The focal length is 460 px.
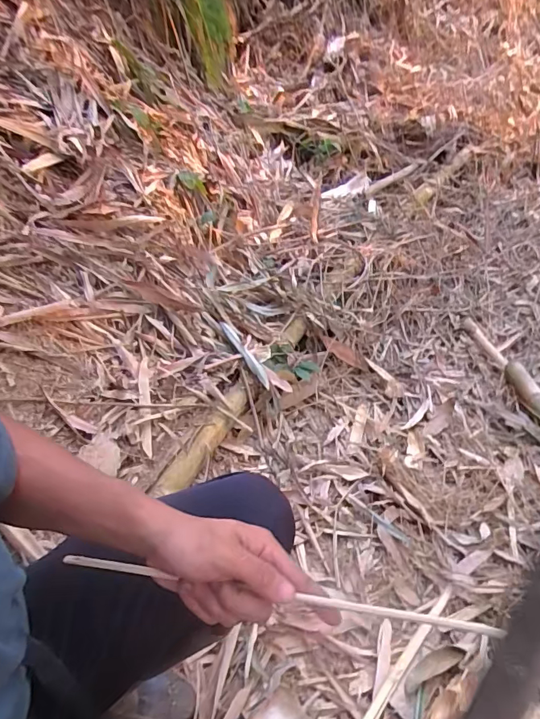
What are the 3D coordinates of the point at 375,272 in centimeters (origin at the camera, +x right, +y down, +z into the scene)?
(38.6, -31.0, 166.2)

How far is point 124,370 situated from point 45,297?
0.233m

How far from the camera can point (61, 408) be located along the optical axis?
3.030 feet

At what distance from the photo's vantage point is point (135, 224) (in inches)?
50.79

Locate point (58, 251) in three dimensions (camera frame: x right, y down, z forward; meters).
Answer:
(-0.492, -0.248, 1.144)

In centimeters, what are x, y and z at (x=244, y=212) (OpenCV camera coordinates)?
(-8.8, -53.7, 176.7)

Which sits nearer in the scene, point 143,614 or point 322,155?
point 143,614

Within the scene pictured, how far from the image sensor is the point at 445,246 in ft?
6.367

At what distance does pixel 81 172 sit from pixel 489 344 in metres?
1.416

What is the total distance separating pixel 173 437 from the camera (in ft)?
3.261

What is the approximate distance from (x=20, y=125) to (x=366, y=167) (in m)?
1.807

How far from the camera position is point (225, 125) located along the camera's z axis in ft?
7.016

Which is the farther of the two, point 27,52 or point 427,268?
point 427,268

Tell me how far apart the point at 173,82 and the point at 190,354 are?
4.437 ft

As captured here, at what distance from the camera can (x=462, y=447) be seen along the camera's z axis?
47.53 inches

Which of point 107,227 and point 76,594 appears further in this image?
point 107,227

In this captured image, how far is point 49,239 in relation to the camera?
3.794 ft

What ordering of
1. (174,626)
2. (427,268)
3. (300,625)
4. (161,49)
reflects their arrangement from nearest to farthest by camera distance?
(174,626) < (300,625) < (427,268) < (161,49)

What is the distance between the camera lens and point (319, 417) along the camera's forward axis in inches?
50.45

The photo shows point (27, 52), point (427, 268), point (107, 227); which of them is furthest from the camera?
point (427, 268)

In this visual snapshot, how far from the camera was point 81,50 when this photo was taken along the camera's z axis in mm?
1632

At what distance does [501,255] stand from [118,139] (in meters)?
1.701

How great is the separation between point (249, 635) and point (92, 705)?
0.328 m
